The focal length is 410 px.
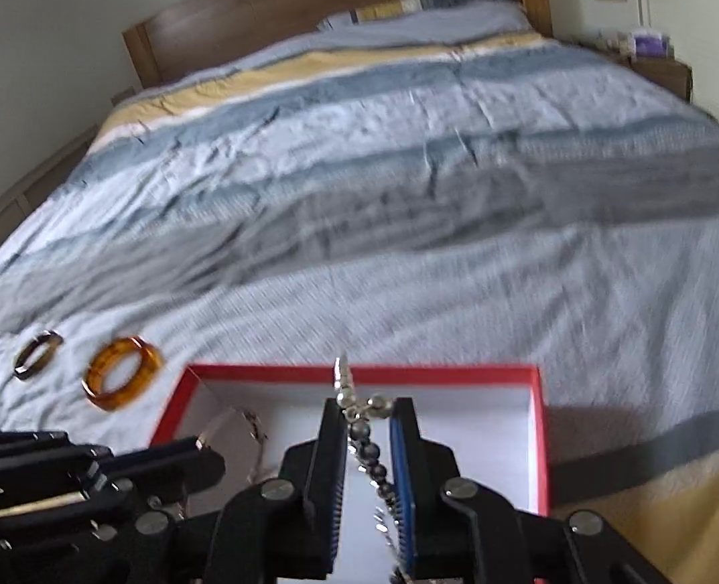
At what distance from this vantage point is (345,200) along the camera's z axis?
0.430 metres

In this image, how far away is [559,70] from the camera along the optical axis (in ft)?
2.272

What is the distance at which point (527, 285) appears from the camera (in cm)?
26.0

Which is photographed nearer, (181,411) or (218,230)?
(181,411)

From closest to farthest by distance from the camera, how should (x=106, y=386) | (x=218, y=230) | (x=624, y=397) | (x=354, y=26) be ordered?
(x=624, y=397)
(x=106, y=386)
(x=218, y=230)
(x=354, y=26)

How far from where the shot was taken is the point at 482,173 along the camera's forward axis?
1.333 ft

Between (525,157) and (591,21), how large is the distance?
156.1 centimetres

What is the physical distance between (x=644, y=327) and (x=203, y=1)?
1.923 meters

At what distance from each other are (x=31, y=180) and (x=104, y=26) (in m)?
0.831

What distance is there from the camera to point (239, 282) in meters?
0.362

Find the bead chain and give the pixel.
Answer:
(375, 470)

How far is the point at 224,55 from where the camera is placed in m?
1.515

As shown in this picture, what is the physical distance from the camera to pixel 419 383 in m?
0.201

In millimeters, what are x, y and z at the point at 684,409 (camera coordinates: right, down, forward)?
(171, 61, 160)

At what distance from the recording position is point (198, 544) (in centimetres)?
6.1

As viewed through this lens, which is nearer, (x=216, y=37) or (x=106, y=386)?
(x=106, y=386)

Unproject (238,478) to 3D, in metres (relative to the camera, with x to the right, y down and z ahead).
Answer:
(-0.070, 0.106, 0.211)

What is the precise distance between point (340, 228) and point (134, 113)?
1.347 metres
